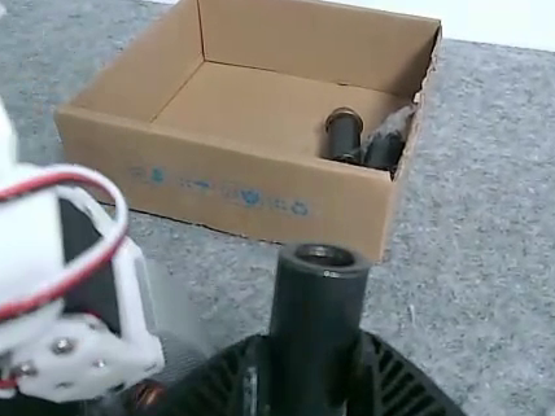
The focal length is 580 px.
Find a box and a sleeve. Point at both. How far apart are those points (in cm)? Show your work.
Box: at (231, 193), depth ≈ 25.6 cm
Sleeve: at (311, 336), depth ≈ 12.3 cm
Difference across the image ≈ 5.8 cm
Depth difference = 25.6 - 12.3 = 13.3 cm
Distance = √(difference across the image² + depth difference²) = √(5.8² + 13.3²) = 14.5 cm
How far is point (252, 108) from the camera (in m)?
0.35
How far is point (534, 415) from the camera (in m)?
0.21
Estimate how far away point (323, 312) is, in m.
0.12
